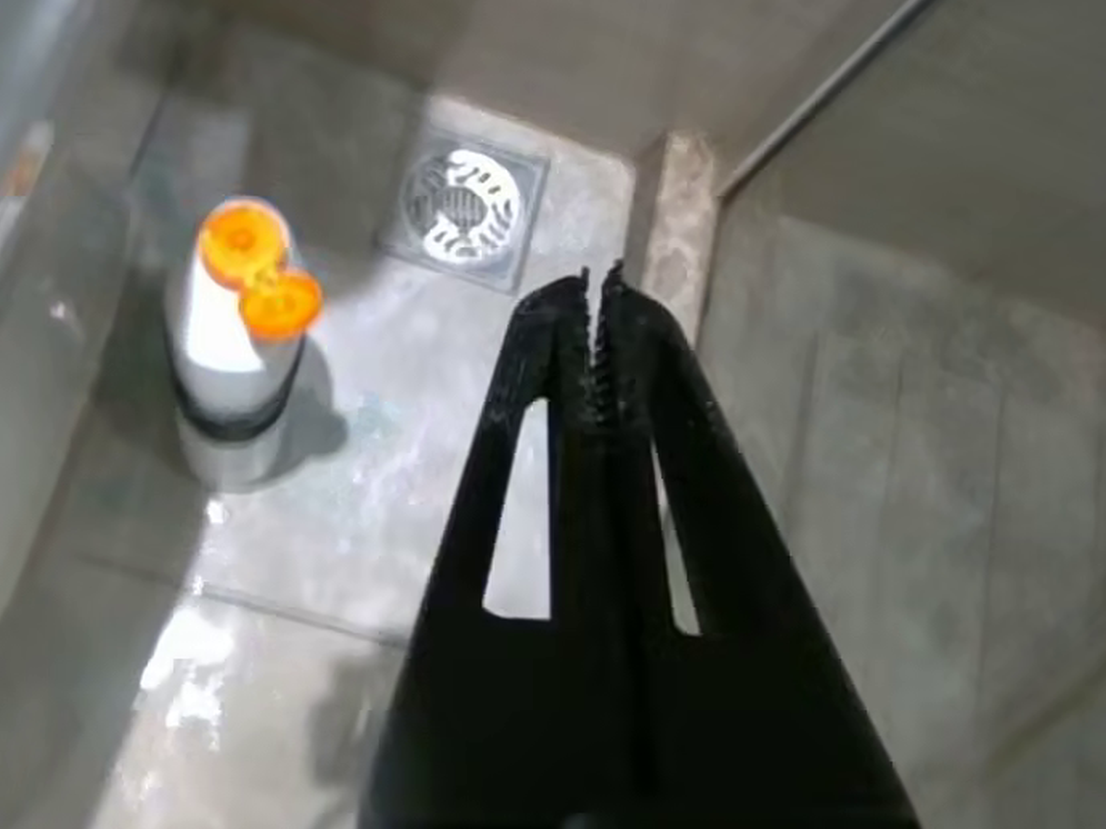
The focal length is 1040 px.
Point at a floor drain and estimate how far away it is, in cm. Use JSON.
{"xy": [464, 206], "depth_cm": 70.4}
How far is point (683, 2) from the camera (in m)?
0.573
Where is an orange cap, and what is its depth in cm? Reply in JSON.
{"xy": [281, 306], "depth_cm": 38.0}
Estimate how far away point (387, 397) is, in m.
0.655
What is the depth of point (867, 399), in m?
0.718
